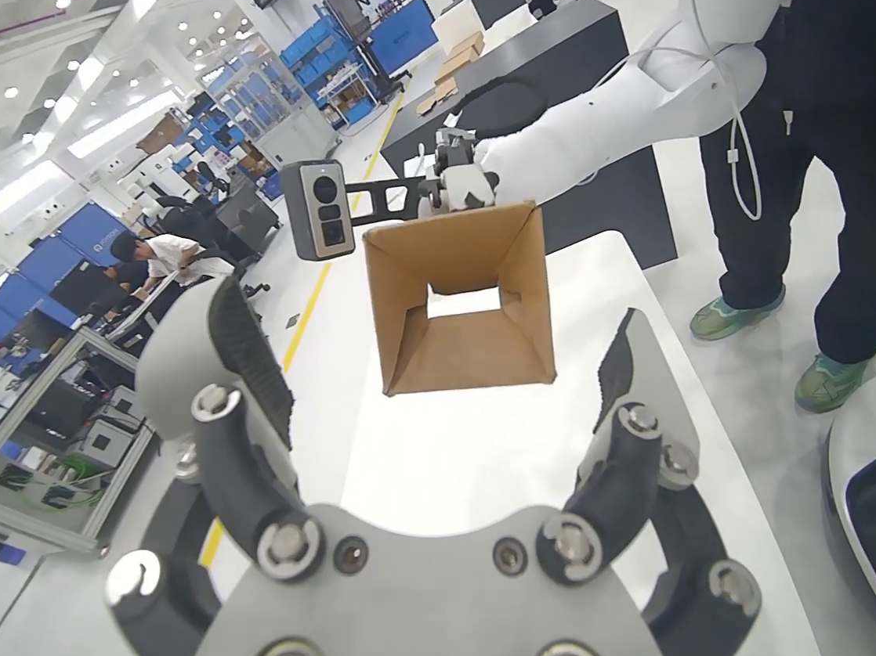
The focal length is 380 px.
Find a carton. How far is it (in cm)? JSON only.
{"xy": [461, 352], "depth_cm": 18.2}
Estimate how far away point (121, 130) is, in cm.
554.6
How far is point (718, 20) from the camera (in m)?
0.332
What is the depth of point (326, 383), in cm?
202.7
